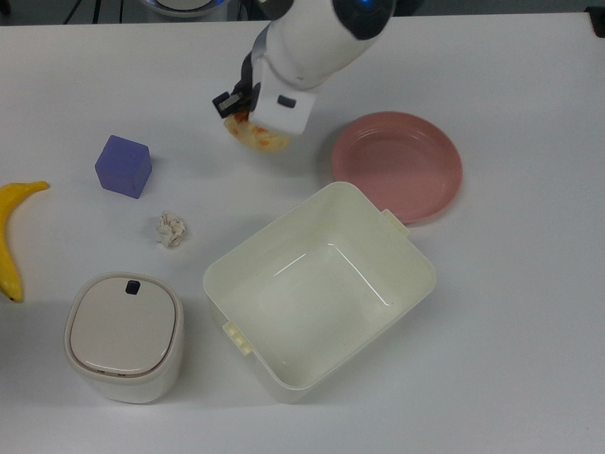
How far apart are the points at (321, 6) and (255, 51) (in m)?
0.151
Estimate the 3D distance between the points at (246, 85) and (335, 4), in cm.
21.7
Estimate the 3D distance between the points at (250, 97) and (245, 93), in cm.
1.0
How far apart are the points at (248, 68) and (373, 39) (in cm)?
19.3
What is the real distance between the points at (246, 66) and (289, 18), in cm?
14.0
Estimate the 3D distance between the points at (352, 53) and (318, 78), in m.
0.076
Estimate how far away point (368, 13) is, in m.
0.577
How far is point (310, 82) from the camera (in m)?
0.686
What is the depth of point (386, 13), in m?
0.588
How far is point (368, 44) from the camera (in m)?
0.599
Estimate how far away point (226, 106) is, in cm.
80.6
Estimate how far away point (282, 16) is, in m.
0.632
